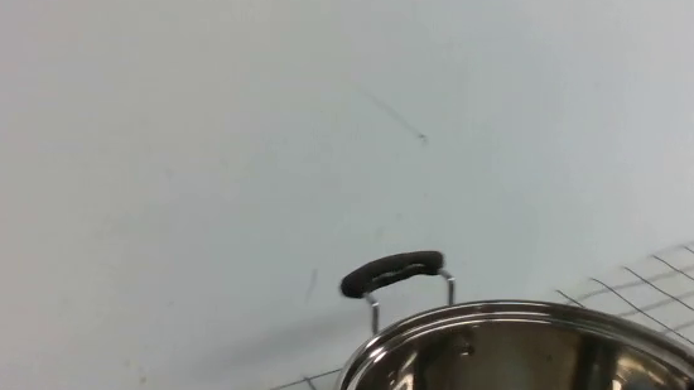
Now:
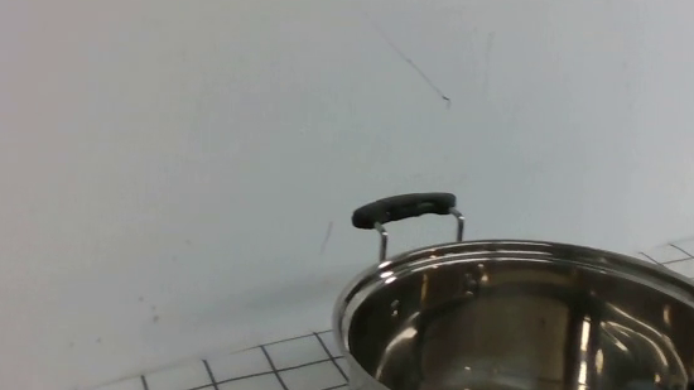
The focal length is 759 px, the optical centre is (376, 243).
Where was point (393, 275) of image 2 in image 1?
[385, 349]
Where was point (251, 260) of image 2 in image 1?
[241, 313]
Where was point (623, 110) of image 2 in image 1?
[609, 135]
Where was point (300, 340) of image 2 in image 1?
[293, 387]
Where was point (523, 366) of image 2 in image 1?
out of view
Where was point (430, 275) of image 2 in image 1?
[424, 341]
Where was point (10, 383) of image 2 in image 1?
out of view
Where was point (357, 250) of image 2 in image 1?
hidden
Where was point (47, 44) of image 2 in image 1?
[21, 123]
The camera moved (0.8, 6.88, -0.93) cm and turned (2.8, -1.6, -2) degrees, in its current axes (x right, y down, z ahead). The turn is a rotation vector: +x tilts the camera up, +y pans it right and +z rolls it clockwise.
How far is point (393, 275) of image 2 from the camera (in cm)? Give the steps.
In image 1: (385, 349)
Lens distortion: small
Corrected for the turn = (385, 349) rotated by (-2.8, 1.6, 2) degrees = (402, 388)
Disparity in y = 388 − 275 = 113 px
Pixels from centre = 388 − 243 = 145 px
Depth = (focal length × move down − pixels from centre × move ahead) ÷ disparity = (759 × 6.88 − 145 × (-0.93)) ÷ 113 = (5221.92 − (-134.85)) ÷ 113 = 5356.77 ÷ 113 = 47.4 cm
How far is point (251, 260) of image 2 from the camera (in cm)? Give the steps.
In image 1: (241, 313)
Lens distortion: small
Corrected for the turn = (241, 313) rotated by (-2.8, 1.6, 2) degrees = (259, 346)
Disparity in y = 346 − 260 = 86 px
Pixels from centre = 346 − 243 = 103 px
Depth = (focal length × move down − pixels from centre × move ahead) ÷ disparity = (759 × 6.88 − 103 × (-0.93)) ÷ 86 = (5221.92 − (-95.79)) ÷ 86 = 5317.71 ÷ 86 = 61.8 cm
